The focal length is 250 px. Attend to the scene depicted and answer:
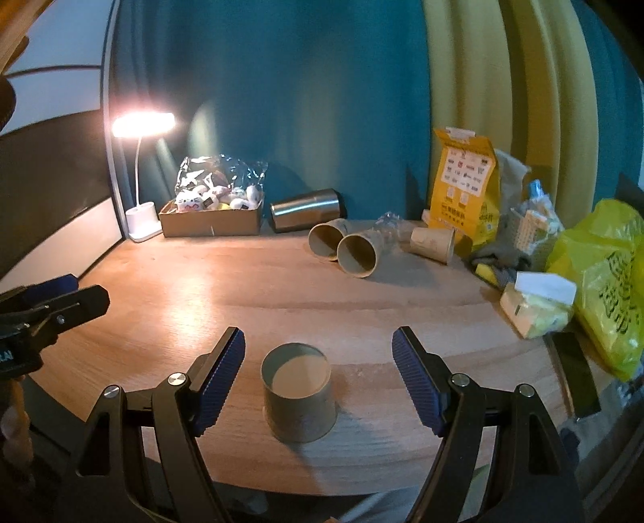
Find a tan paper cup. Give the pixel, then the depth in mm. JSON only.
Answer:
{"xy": [298, 396], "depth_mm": 155}

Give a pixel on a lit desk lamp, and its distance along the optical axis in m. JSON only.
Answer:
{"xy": [141, 124], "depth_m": 0.394}

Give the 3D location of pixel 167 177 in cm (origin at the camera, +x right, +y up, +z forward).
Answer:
(-40.9, 23.5, 55.0)

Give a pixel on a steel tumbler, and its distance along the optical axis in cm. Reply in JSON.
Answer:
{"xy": [305, 208], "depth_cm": 54.9}

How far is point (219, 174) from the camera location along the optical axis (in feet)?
1.80

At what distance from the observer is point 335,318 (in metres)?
0.34

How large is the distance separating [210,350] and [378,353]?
0.21 meters

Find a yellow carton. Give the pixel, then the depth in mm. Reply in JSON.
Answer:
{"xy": [467, 188], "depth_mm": 420}

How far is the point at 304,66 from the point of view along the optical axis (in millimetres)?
443

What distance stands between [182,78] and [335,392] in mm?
715

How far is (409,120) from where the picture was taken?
52.1 cm

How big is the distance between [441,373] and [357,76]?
2.023ft

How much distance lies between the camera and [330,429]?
0.656 feet

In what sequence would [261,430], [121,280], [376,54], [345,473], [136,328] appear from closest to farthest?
1. [345,473]
2. [261,430]
3. [136,328]
4. [121,280]
5. [376,54]

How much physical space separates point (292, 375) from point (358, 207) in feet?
1.76

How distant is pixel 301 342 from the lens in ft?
0.99

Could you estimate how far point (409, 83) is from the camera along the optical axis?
18.30 inches

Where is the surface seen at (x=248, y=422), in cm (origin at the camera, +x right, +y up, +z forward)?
(-7.1, -15.7, 20.4)

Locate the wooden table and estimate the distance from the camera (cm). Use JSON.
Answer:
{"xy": [241, 294], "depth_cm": 37.7}

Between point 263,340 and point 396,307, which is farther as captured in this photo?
point 396,307

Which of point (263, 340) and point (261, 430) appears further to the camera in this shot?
point (263, 340)

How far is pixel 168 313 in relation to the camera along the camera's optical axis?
0.33 meters
